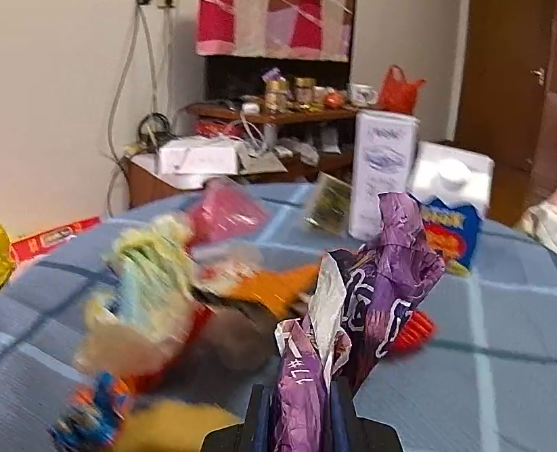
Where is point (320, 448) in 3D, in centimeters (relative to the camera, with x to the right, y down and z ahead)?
(1.0, 5.5, 9.2)

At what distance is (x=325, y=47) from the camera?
1.917 m

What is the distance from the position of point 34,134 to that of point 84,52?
34.2 centimetres

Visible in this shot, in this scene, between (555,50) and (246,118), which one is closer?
(246,118)

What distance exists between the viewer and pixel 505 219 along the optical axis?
2354 millimetres

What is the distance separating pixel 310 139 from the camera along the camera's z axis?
5.648 feet

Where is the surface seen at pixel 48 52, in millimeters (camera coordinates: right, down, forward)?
(-791, -632, 1208)

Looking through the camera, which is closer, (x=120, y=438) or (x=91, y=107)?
(x=120, y=438)

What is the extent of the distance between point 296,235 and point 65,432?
31.7 cm

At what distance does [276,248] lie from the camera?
0.408 metres

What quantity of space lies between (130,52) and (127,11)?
0.167m

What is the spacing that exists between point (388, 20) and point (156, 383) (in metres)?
2.965

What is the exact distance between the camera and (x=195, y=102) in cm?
172.6

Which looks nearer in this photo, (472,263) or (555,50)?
(472,263)

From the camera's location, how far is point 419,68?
3134 mm

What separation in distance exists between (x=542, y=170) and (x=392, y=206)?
138.47 inches

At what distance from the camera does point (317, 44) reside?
1.872m

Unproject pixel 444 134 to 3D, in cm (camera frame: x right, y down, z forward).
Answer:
(162.6, -94.9, 388.0)

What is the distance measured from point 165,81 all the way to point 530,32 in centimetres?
329.0

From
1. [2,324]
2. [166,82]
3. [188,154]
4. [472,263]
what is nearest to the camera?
[2,324]

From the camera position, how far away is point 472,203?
1.145ft

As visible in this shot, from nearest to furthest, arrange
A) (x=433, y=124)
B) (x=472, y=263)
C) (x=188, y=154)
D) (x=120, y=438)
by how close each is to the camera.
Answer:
1. (x=120, y=438)
2. (x=472, y=263)
3. (x=188, y=154)
4. (x=433, y=124)

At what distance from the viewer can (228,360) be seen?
0.253 meters
